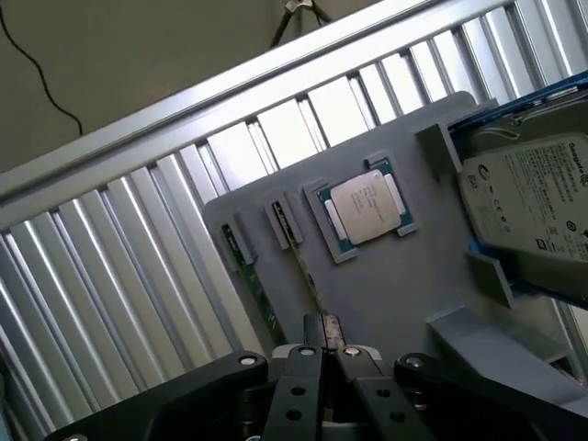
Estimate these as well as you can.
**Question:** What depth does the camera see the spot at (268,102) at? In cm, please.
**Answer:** 25.9

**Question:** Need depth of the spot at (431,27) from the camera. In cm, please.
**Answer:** 25.5

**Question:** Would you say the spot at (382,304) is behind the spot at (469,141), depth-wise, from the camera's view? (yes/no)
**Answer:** Yes.

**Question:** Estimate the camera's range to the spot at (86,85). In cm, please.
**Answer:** 108.2

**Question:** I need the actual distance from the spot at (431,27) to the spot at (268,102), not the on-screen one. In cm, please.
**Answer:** 12.8

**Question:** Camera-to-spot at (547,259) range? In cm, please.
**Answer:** 18.7

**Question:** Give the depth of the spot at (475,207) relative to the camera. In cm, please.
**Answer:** 23.6

